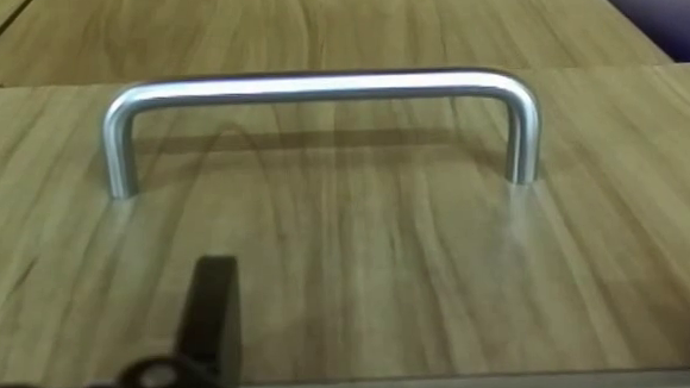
By what amount is the surface at (447, 43) deeper than the surface at (488, 158)? Measure in meters. Reply in plain English.
The camera's distance to the surface at (447, 43) is greater than its distance to the surface at (488, 158) by 0.332 m.
Does the surface at (643, 333) appear closer to the camera than the surface at (213, 116) in this picture? Answer yes or no.
Yes.
What's the camera's distance to the surface at (192, 236)? Measure in meters. Reply in plain English.
The surface at (192, 236) appears at a camera distance of 0.197 m.
Is the separation between the surface at (37, 273) and the camera under 0.45 m? Answer yes or no.
Yes.
what is distance between the surface at (488, 158) and the surface at (192, 236)
Measure in meters. Reply in plain English.
The real-world distance between the surface at (488, 158) and the surface at (192, 236) is approximately 0.081 m.
